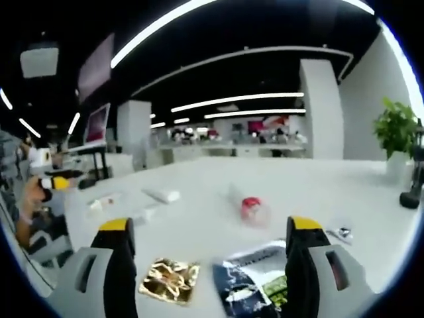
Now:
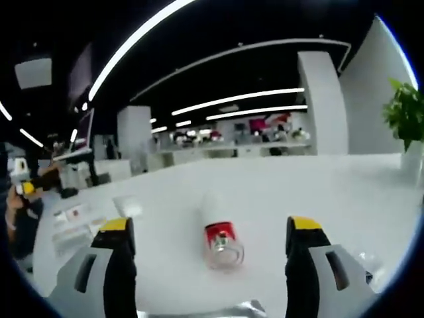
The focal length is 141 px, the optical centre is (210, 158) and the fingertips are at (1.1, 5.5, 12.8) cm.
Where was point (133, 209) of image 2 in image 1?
[172, 196]
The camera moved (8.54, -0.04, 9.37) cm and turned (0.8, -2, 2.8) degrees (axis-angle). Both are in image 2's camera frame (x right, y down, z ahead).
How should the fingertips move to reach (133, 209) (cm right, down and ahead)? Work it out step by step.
In image 1: (172, 196)
Lens distortion: too large to triangulate
Depth ≈ 25.3 cm
Right of the camera ≈ -16.4 cm
Down from the camera ≈ 10.9 cm
From the fingertips = (right, down, depth) - fingertips = (-16.4, 10.9, 25.3) - (1.1, 5.5, 12.8) = (-17.5, 5.4, 12.5) cm
If I closed now, would that point be between the fingertips? no
